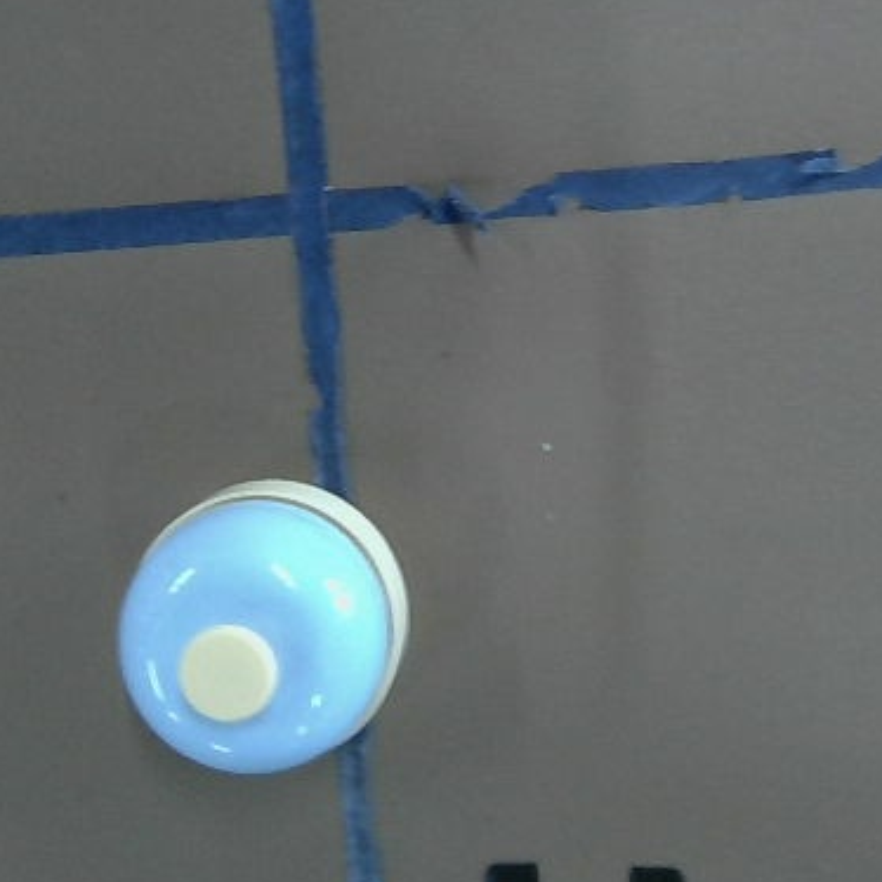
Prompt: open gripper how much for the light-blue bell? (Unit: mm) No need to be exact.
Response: 60mm

